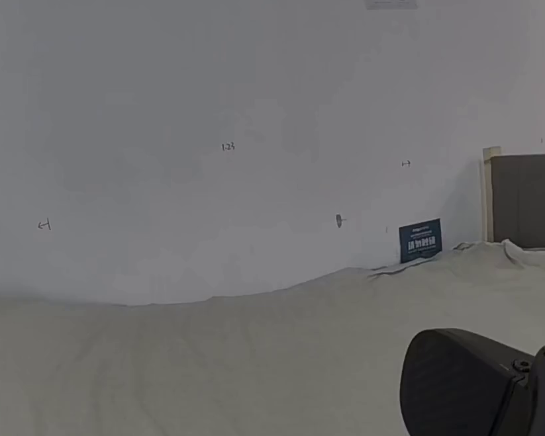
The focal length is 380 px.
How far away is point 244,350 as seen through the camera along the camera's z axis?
78.4 centimetres

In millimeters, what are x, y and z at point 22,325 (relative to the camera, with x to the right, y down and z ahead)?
(-662, 330, 861)

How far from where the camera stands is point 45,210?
1081 millimetres

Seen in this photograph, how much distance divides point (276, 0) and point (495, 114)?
95.5 centimetres

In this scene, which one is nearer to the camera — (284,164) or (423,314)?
(423,314)

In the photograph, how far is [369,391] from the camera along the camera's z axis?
595 millimetres

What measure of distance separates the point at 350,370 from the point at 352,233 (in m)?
0.65

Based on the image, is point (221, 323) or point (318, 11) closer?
point (221, 323)

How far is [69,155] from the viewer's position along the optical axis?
1071 millimetres

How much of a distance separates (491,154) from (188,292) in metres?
1.16

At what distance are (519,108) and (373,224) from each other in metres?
0.82

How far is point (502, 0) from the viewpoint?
49.78 inches

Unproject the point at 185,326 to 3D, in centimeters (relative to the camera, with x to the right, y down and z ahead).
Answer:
(-20.9, 28.1, 91.9)

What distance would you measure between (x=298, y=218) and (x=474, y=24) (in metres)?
1.05

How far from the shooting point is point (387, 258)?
129.6 cm

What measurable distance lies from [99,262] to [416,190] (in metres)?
1.10

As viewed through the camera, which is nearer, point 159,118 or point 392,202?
point 159,118

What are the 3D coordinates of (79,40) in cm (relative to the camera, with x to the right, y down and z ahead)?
(-62.5, -58.0, 101.9)

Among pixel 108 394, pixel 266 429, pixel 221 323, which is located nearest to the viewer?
pixel 266 429

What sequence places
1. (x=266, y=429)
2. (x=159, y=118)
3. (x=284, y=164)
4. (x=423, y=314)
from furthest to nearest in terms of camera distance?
1. (x=284, y=164)
2. (x=159, y=118)
3. (x=423, y=314)
4. (x=266, y=429)

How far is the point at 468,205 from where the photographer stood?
1.33 meters

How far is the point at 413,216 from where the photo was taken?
129.4 cm

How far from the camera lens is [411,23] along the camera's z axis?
1204 mm
